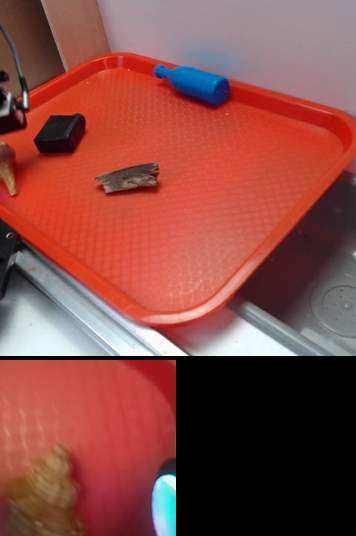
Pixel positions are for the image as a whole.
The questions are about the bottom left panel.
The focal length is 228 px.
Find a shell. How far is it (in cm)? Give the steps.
Position in the image: (46, 514)
Edges: (7, 515), (74, 507)
Span in the image = sqrt((74 - 7)^2 + (515 - 507)^2) = 67 px
Real span: about 3.0 cm
Distance = focal length * real span / span in the image = 228 * 3.0 / 67 = 10.2 cm
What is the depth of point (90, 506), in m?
0.105
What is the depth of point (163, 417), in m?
0.115
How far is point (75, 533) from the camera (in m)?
0.099
